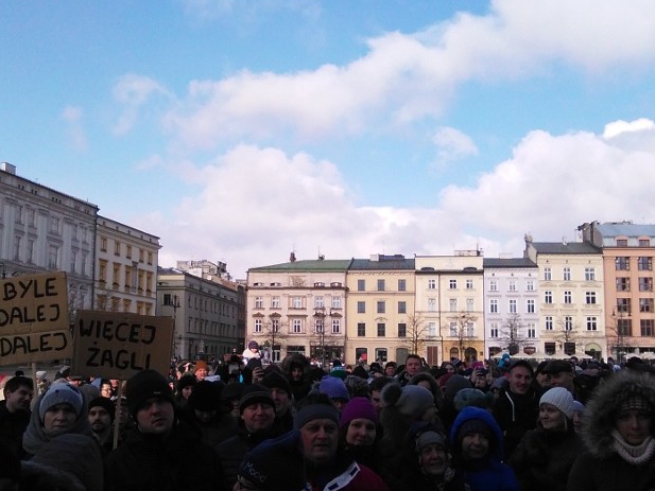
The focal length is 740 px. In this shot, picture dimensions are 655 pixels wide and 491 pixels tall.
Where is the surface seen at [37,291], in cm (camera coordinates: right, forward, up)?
(-317, 794, -50)

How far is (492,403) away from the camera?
29.4 feet

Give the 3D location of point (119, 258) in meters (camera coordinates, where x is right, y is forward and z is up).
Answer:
(-22.22, 77.95, -1.37)

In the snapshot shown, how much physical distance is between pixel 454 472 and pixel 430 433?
0.37 meters

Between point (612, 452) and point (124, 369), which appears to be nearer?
point (612, 452)

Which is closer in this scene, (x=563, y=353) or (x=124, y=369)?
(x=124, y=369)

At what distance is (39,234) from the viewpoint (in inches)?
2528

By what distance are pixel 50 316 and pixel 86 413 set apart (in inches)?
127

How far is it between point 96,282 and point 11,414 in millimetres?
68808

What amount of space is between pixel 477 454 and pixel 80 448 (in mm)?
2960

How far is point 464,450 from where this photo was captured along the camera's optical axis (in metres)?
5.21

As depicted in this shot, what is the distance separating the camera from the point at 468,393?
735 cm

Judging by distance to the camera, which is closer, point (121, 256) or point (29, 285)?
point (29, 285)

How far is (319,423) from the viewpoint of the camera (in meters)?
4.13

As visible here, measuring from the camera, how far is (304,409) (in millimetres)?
4276

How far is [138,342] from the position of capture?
748cm

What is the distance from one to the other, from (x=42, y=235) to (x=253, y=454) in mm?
66599

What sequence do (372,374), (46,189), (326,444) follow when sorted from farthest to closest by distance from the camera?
1. (46,189)
2. (372,374)
3. (326,444)

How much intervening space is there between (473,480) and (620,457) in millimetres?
1176

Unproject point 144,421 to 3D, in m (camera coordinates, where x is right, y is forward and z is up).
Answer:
(-1.13, 4.48, -1.09)

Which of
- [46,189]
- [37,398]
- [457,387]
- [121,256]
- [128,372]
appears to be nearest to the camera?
[37,398]

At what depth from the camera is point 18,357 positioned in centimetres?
778

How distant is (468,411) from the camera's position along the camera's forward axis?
209 inches
